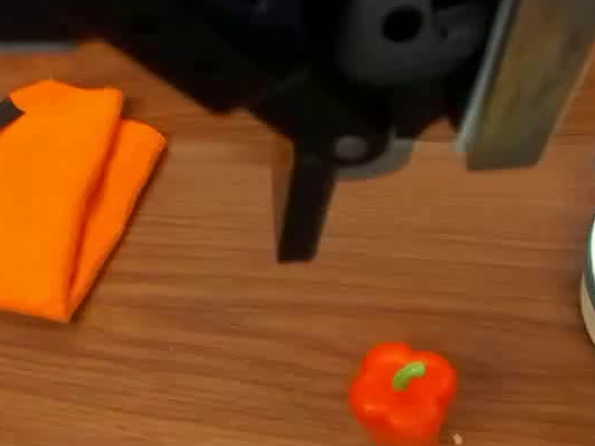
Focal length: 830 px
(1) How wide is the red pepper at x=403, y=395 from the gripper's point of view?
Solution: 0.046 metres
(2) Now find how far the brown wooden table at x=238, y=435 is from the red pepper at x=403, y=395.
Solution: 0.104 metres
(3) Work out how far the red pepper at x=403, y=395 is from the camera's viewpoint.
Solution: 0.377 metres
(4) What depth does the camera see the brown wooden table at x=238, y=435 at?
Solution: 0.448 metres
